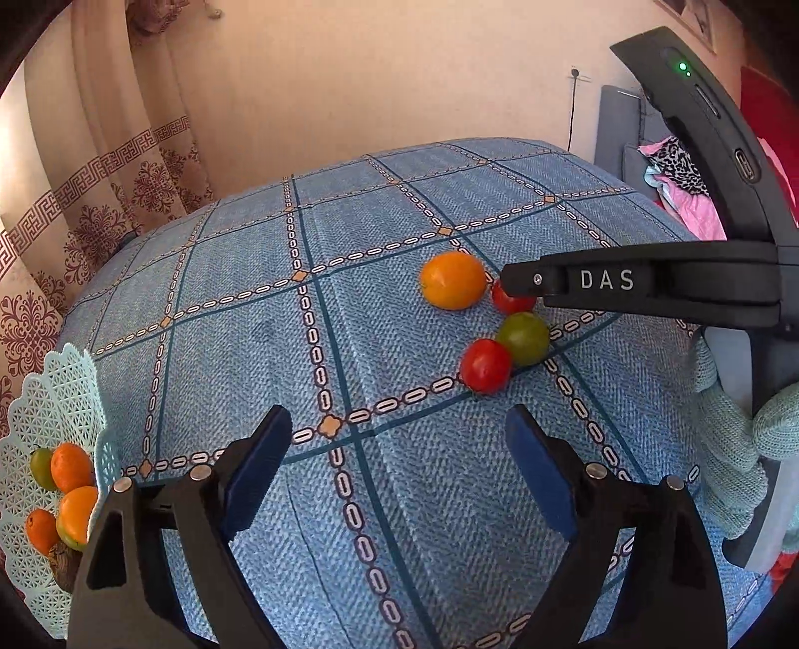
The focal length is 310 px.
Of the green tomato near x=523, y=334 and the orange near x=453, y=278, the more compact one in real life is the green tomato.
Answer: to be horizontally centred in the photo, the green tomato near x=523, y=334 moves left.
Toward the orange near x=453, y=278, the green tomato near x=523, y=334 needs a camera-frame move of 32 mm to the left, 33 mm up and 29 mm forward.
